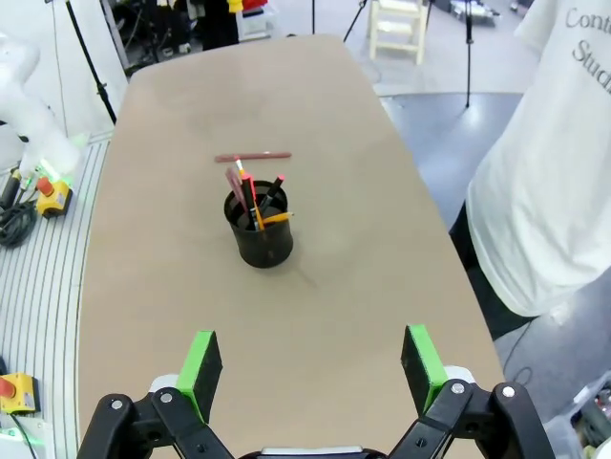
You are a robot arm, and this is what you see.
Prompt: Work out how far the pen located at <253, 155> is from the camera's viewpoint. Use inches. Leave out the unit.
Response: 24.5

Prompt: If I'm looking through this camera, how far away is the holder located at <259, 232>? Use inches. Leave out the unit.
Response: 16.8

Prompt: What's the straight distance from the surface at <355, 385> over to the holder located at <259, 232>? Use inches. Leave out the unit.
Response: 9.0

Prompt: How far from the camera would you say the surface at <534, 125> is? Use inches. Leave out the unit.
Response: 16.7

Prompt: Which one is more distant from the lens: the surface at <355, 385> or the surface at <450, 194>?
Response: surface at <450, 194>

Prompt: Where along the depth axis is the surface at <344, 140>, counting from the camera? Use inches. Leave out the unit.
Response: 25.2

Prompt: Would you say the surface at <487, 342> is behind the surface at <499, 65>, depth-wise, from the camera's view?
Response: No

